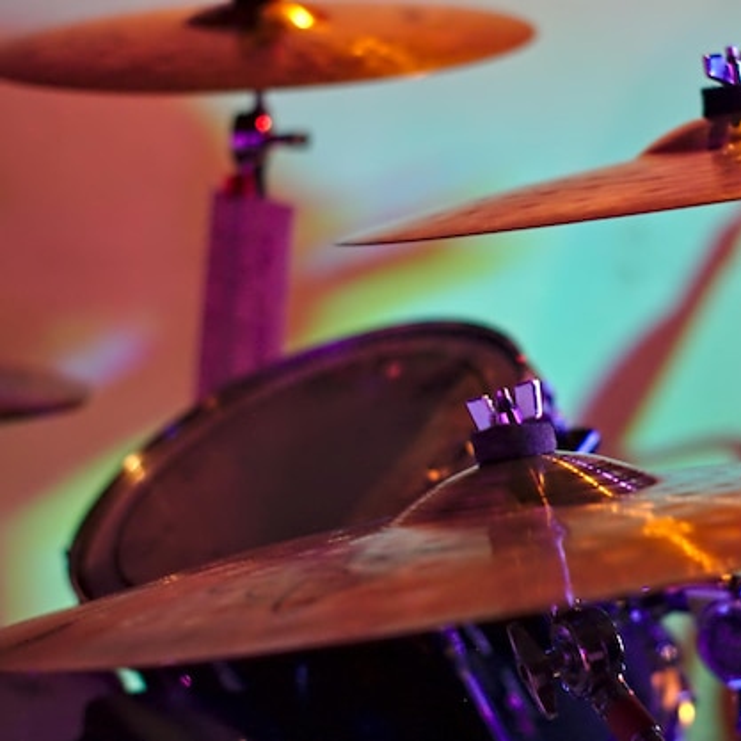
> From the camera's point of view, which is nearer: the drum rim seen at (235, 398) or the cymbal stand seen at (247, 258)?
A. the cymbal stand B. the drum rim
B.
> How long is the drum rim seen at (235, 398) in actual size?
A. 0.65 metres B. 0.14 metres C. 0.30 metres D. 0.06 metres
C.
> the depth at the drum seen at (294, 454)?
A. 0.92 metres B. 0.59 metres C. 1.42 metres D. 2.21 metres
C.
